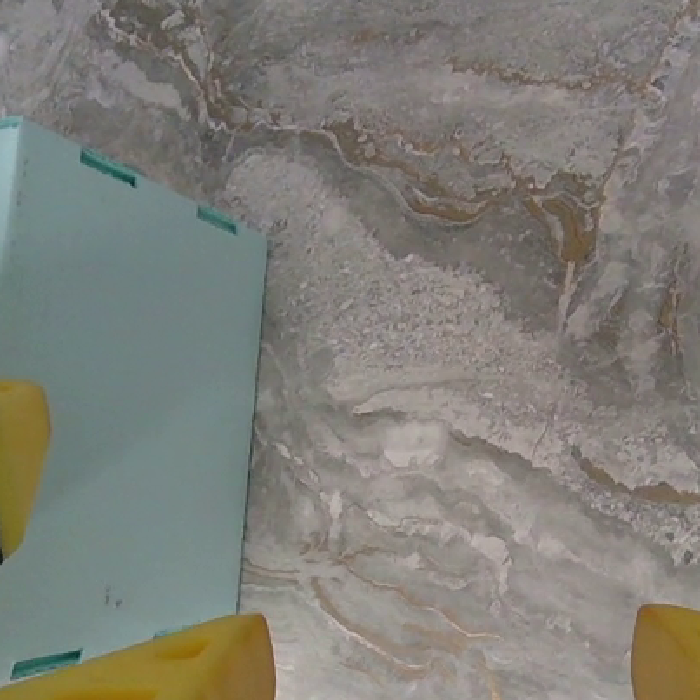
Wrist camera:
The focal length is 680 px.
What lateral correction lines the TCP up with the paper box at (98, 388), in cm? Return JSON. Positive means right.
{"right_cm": -10.4}
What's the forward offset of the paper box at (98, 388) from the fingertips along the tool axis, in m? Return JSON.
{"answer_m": 0.113}
